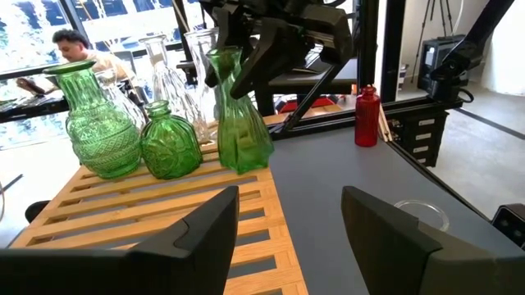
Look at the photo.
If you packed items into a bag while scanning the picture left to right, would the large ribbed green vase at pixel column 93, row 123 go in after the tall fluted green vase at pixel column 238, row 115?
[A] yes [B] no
B
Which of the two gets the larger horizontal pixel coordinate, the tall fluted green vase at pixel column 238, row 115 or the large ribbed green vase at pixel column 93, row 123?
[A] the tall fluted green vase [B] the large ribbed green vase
A
